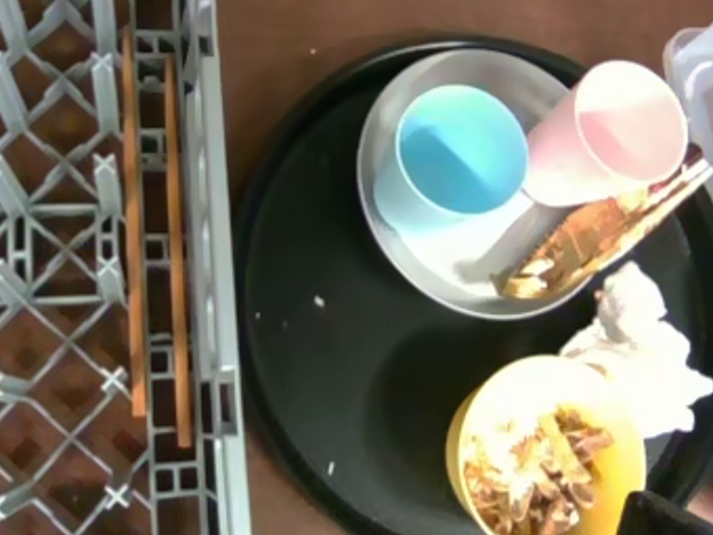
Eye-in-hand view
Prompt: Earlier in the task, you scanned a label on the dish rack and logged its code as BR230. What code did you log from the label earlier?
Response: The code you logged was BR230.

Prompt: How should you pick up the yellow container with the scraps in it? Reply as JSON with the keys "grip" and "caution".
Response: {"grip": "hold it gently by the outside walls", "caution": "keep it upright so the scraps don't spill"}

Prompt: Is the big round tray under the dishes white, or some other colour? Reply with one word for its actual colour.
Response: Black

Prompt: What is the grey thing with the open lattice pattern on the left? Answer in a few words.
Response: A plastic crate or basket

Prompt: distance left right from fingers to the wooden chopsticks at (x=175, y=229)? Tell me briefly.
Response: 2.6 inches to the left, roughly.

